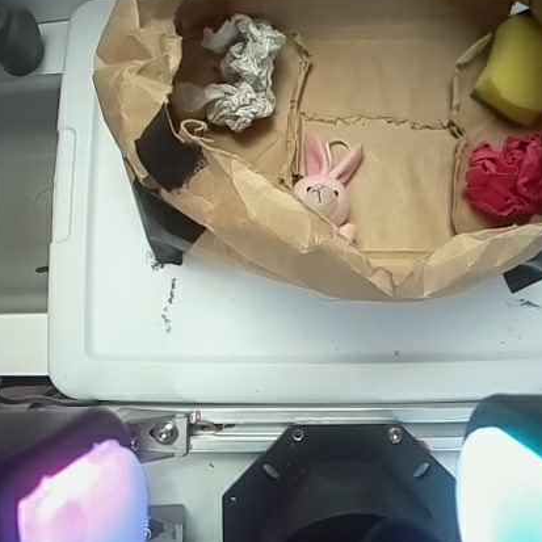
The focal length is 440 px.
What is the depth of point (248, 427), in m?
0.273
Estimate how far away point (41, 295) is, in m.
0.313
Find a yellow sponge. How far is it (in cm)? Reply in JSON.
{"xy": [511, 83], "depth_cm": 26.1}
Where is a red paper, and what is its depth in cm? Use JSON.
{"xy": [520, 181], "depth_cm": 24.7}
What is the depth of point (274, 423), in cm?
27.2
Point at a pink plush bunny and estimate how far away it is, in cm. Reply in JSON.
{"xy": [322, 190], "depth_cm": 24.8}
